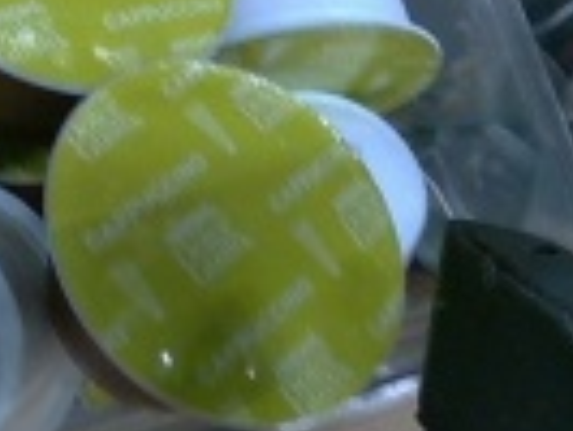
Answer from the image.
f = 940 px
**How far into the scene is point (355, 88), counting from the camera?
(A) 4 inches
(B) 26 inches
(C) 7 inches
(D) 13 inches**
(C)

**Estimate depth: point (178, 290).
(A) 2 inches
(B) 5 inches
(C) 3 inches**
(B)

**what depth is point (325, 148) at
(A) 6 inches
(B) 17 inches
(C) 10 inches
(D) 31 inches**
(A)

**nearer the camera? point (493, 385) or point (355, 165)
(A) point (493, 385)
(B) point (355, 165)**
(A)

